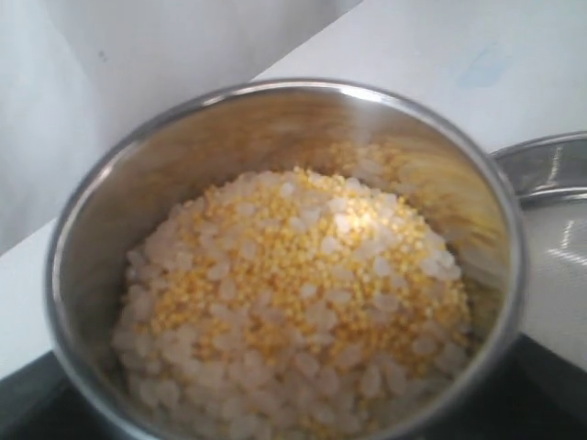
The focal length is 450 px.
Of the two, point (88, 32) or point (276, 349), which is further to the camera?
point (88, 32)

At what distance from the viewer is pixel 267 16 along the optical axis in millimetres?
592

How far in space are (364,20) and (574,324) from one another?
0.506m

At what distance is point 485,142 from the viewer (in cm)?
37.0

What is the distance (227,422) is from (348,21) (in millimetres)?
648

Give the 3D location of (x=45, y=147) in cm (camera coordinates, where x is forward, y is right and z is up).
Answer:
(49.4, -26.7, 5.7)

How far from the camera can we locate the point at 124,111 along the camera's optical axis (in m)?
0.533

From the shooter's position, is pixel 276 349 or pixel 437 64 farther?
pixel 437 64

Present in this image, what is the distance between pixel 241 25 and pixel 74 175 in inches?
10.76

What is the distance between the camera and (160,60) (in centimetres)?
53.1

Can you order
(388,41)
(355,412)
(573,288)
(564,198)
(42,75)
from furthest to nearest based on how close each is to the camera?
(388,41), (42,75), (564,198), (573,288), (355,412)

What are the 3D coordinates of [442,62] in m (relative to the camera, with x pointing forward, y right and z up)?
(0.484, 0.160, 0.146)

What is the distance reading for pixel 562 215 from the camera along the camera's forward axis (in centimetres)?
28.5

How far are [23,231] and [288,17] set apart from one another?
42.1 cm

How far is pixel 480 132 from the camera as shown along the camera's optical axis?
0.382 metres

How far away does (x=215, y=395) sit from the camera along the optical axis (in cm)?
7.1

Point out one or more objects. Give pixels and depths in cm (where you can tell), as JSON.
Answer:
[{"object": "grains", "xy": [293, 303], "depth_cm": 9.0}, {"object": "cup", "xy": [111, 230]}]

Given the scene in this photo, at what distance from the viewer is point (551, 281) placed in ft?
0.830
